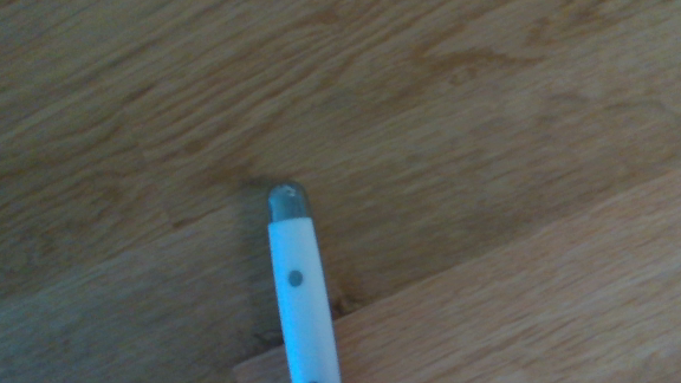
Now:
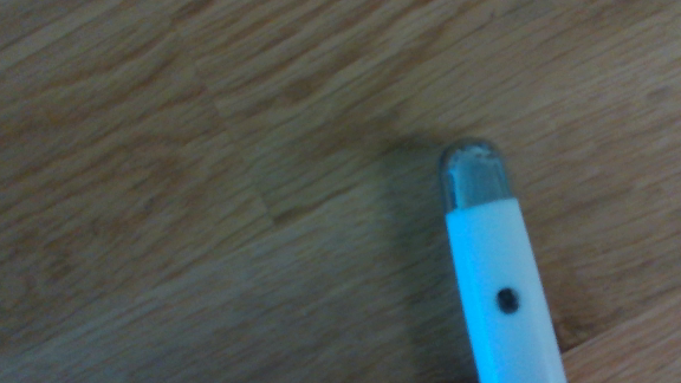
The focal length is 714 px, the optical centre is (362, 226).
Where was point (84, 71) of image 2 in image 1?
[68, 133]
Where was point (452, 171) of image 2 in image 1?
[270, 199]
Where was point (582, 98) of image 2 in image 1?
[367, 158]
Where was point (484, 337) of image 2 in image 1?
[281, 300]
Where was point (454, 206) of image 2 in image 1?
[271, 220]
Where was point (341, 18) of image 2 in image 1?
[222, 104]
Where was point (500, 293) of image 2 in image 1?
[291, 273]
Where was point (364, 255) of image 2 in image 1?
[226, 250]
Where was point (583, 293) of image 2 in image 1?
[358, 279]
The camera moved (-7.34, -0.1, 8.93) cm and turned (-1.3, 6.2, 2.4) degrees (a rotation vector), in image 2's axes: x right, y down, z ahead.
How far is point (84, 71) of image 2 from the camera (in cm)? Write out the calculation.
In image 1: (68, 133)
Lens distortion: small
Without the rotation = (68, 133) rotated by (1.3, -6.2, -2.4) degrees = (-32, 126)
Parallax in x = -32 - 84 = -116 px
Pixels from centre = -32 - 362 = -394 px
Depth = (focal length × move right - pixels from centre × move ahead) / parallax = (714 × (-7.34) - (-394) × 8.93) / (-116) = (-5240.76 - (-3518.42)) / (-116) = -1722.34 / (-116) = 14.8 cm
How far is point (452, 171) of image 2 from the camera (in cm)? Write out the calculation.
In image 1: (270, 199)
Lens distortion: small
Without the rotation = (270, 199) rotated by (1.3, -6.2, -2.4) degrees = (188, 188)
Parallax in x = 188 - 452 = -264 px
Pixels from centre = 188 - 362 = -174 px
Depth = (focal length × move right - pixels from centre × move ahead) / parallax = (714 × (-7.34) - (-174) × 8.93) / (-264) = (-5240.76 - (-1553.82)) / (-264) = -3686.94 / (-264) = 14.0 cm
